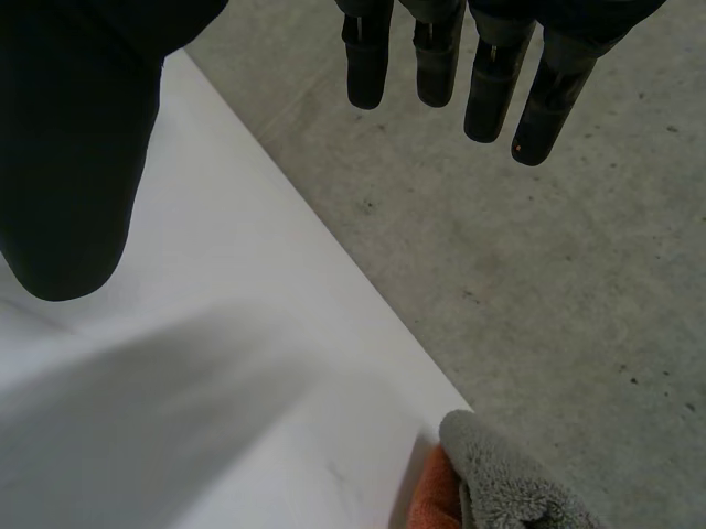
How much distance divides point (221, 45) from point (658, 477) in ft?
3.065

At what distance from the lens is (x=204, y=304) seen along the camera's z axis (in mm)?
318

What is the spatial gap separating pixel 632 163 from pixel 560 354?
0.910 feet

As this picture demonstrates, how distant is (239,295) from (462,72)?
466 mm

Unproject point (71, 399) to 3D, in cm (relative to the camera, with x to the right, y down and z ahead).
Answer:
(-12.8, 6.4, 19.8)

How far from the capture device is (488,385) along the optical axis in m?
0.656

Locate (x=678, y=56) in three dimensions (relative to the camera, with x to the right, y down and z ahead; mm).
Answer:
(415, -257, 542)

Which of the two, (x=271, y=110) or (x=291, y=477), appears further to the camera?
(x=271, y=110)

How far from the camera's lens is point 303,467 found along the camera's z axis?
286 mm

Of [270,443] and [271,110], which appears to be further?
[271,110]

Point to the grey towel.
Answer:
(514, 481)

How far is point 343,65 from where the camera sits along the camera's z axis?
66.7 centimetres

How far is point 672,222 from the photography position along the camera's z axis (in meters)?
0.563

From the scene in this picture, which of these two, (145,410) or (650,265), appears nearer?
(145,410)

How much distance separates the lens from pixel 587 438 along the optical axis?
62.3 centimetres

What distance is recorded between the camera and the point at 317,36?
673 millimetres

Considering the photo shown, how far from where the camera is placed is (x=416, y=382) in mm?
548

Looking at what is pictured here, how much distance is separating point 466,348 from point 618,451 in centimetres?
25.2
